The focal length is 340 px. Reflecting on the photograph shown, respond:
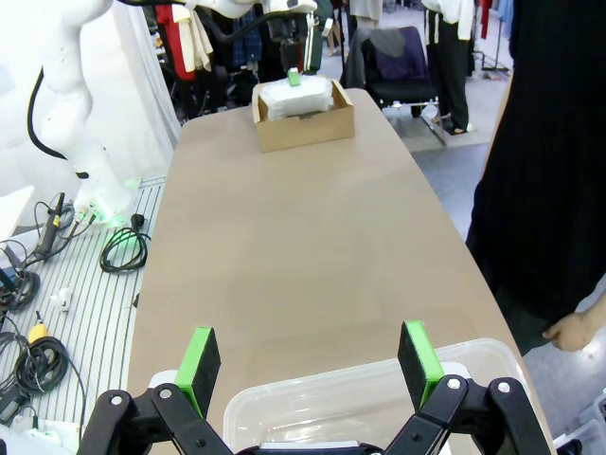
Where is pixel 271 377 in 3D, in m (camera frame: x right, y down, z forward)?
(-0.044, 0.200, 0.453)

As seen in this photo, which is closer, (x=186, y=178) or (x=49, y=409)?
(x=49, y=409)

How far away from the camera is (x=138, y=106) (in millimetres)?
1722

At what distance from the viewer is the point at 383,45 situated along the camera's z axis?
2.159 meters

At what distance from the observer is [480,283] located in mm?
509

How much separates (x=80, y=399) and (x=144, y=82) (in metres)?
1.784

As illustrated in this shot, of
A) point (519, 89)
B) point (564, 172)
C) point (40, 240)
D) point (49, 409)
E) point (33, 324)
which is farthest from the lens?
point (40, 240)

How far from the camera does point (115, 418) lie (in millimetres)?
77

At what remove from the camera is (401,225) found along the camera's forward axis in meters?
0.620

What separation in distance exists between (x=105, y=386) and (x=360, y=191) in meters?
0.674

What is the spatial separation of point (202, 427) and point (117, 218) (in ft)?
3.304

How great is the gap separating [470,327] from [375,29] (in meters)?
2.291

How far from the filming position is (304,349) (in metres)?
0.479

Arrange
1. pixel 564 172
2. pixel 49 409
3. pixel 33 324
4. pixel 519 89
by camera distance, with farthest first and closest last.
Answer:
pixel 33 324 > pixel 49 409 > pixel 519 89 > pixel 564 172

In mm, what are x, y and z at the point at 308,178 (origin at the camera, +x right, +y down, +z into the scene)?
(11, -122, 750)

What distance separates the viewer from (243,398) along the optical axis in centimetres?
33.9

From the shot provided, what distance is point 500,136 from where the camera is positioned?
58.1 centimetres

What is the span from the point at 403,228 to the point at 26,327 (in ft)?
3.215

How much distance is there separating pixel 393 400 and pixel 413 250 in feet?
0.876

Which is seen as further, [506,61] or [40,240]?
[506,61]

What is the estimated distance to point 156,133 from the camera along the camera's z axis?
6.319 feet

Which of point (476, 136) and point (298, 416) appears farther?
point (476, 136)

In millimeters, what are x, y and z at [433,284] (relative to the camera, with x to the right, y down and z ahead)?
(208, 81, 523)
